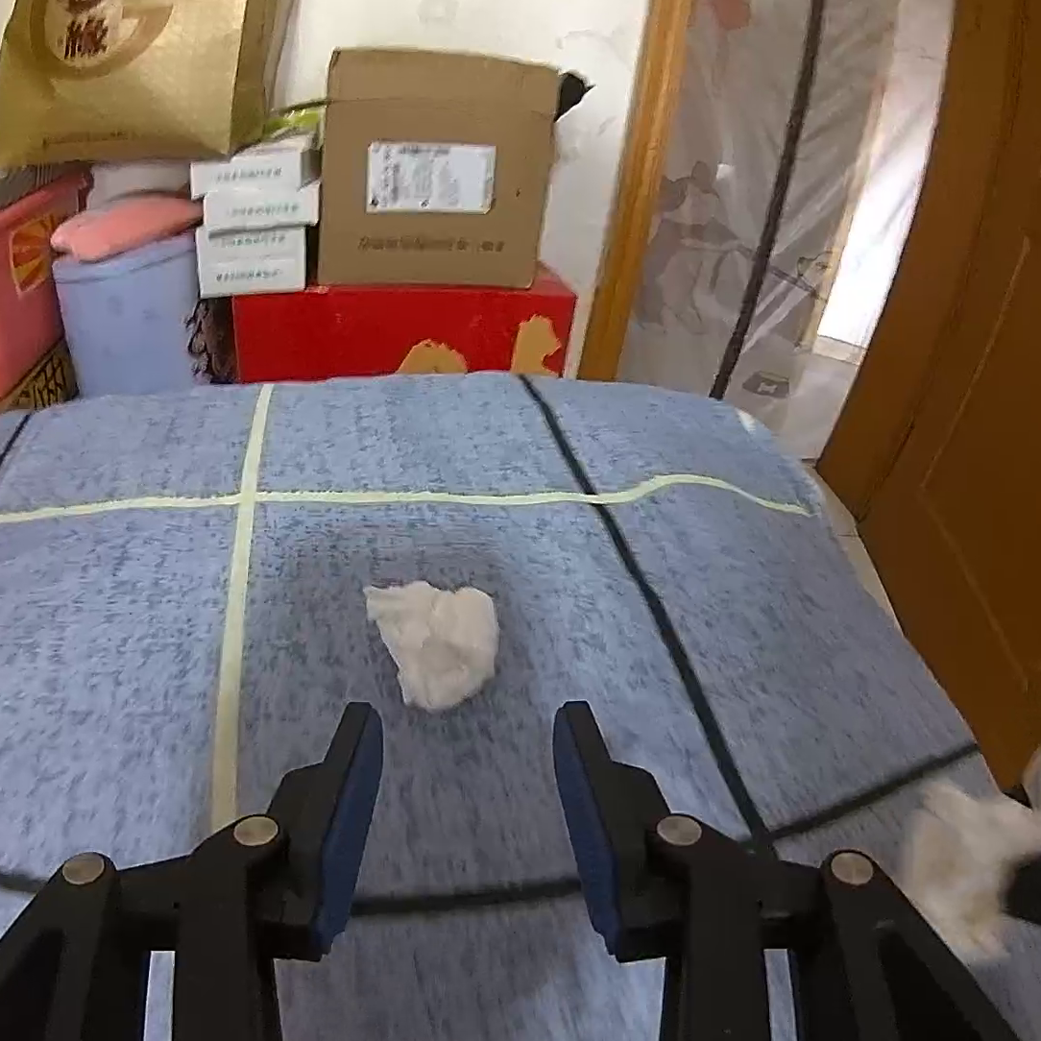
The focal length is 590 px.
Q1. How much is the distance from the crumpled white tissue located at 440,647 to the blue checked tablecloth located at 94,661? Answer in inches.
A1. They're about 4.8 in apart.

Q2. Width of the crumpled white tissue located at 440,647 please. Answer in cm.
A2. Approximately 3.4 cm.

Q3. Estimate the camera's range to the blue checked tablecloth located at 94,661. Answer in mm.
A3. That's 174 mm.

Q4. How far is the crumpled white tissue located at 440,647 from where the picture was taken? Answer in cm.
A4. Maybe 17.2 cm.

